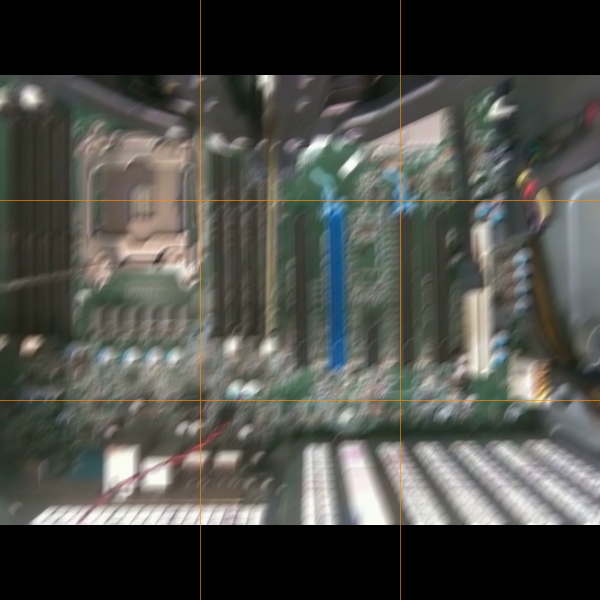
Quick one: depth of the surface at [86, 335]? about 22.4 cm
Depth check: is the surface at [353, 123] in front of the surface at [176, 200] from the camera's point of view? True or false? true
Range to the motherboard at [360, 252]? about 22.2 cm
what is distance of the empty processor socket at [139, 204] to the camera about 22.2 cm
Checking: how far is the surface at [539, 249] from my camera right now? about 21.5 cm
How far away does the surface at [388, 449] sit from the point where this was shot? about 20.1 cm
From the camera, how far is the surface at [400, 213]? about 21.2 cm
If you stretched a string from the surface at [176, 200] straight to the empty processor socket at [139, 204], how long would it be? about 2.3 cm
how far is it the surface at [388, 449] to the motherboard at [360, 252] about 11.3 cm
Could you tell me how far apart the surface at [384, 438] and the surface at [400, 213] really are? about 13.2 cm
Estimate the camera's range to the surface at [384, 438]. about 21.7 cm
